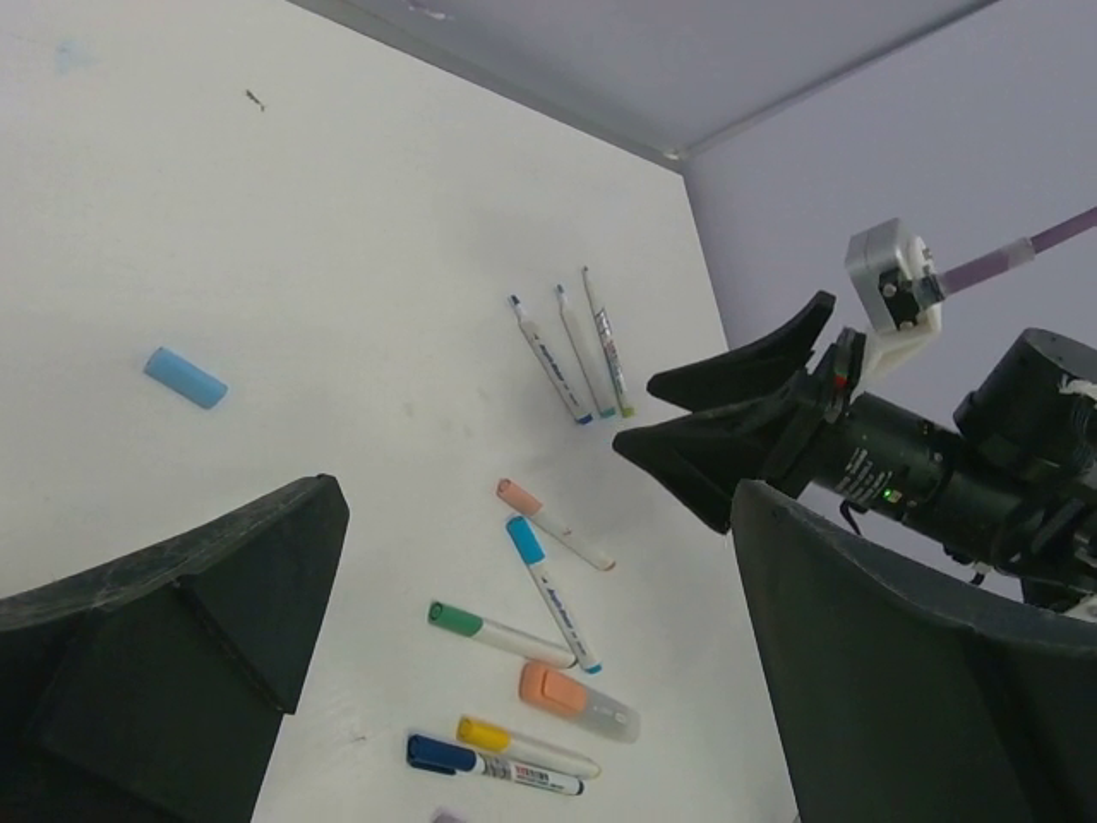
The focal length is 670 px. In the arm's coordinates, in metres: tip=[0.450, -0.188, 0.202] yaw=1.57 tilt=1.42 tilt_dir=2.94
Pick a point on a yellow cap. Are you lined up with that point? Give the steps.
Yellow cap: at (473, 732)
Spot straight below the gripper: (161, 584)
Gap right in the image ≈ 0.171 m
Gap up in the image ≈ -0.052 m
Image right, in the arm's axes = (cos(yaw), sin(yaw)) = (cos(1.57), sin(1.57)) = (0.001, 1.000)
Image up, in the arm's axes = (-sin(yaw), cos(yaw)) = (-1.000, 0.001)
Move = gap right × image right + gap up × image up = 0.171 × (0.001, 1.000) + (-0.052) × (-1.000, 0.001) = (0.052, 0.171) m
Target = tip + move = (0.450, -0.188) + (0.052, 0.171) = (0.502, -0.017) m
Distance to move = √(0.052² + 0.171²) = 0.179 m
Lined up (within 0.02 m)? 0.179 ≥ 0.02, so no
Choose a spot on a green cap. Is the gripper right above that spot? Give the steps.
Green cap: at (443, 616)
Spot straight below the gripper: (161, 584)
Gap right in the image ≈ 0.143 m
Gap up in the image ≈ 0.005 m (measured in the arm's xy plane; from this camera angle, the point appears below the landing spot)
Image right, in the arm's axes = (cos(yaw), sin(yaw)) = (cos(1.57), sin(1.57)) = (0.001, 1.000)
Image up, in the arm's axes = (-sin(yaw), cos(yaw)) = (-1.000, 0.001)
Move = gap right × image right + gap up × image up = 0.143 × (0.001, 1.000) + 0.005 × (-1.000, 0.001) = (-0.005, 0.143) m
Target = tip + move = (0.450, -0.188) + (-0.005, 0.143) = (0.445, -0.045) m
Distance to move = √((-0.005)² + 0.143²) = 0.143 m
Lined up (within 0.02 m)? 0.143 ≥ 0.02, so no
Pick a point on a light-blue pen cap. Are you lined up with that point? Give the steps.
Light-blue pen cap: at (532, 552)
Spot straight below the gripper: (161, 584)
Gap right in the image ≈ 0.212 m
Gap up in the image ≈ 0.053 m
Image right, in the arm's axes = (cos(yaw), sin(yaw)) = (cos(1.57), sin(1.57)) = (0.001, 1.000)
Image up, in the arm's axes = (-sin(yaw), cos(yaw)) = (-1.000, 0.001)
Move = gap right × image right + gap up × image up = 0.212 × (0.001, 1.000) + 0.053 × (-1.000, 0.001) = (-0.053, 0.212) m
Target = tip + move = (0.450, -0.188) + (-0.053, 0.212) = (0.397, 0.024) m
Distance to move = √((-0.053)² + 0.212²) = 0.219 m
Lined up (within 0.02 m)? 0.219 ≥ 0.02, so no
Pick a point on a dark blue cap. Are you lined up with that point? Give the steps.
Dark blue cap: at (432, 755)
Spot straight below the gripper: (161, 584)
Gap right in the image ≈ 0.144 m
Gap up in the image ≈ -0.062 m
Image right, in the arm's axes = (cos(yaw), sin(yaw)) = (cos(1.57), sin(1.57)) = (0.001, 1.000)
Image up, in the arm's axes = (-sin(yaw), cos(yaw)) = (-1.000, 0.001)
Move = gap right × image right + gap up × image up = 0.144 × (0.001, 1.000) + (-0.062) × (-1.000, 0.001) = (0.062, 0.144) m
Target = tip + move = (0.450, -0.188) + (0.062, 0.144) = (0.512, -0.044) m
Distance to move = √(0.062² + 0.144²) = 0.157 m
Lined up (within 0.02 m)? 0.157 ≥ 0.02, so no
